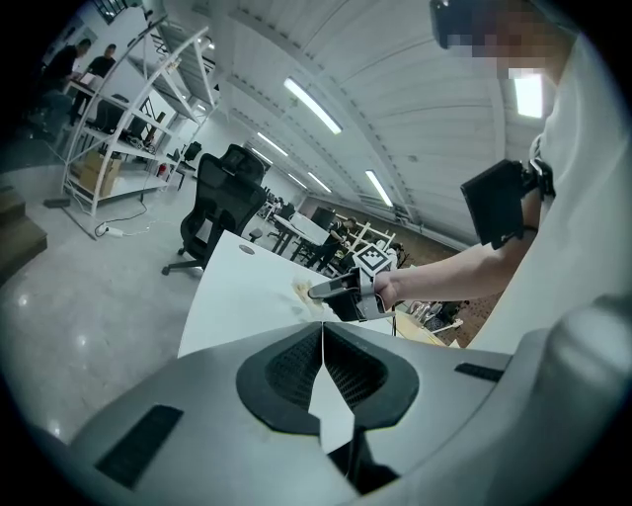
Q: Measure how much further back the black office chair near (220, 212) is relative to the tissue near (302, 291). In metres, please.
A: 0.52 metres.
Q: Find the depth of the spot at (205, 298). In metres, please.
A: 0.20 metres.
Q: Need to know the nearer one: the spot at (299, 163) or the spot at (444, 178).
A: The spot at (444, 178).
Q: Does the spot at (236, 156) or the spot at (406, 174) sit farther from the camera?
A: The spot at (406, 174).
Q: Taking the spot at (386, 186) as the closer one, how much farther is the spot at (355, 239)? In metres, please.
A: 1.04 metres.
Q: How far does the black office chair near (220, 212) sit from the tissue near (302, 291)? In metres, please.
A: 0.86 metres.
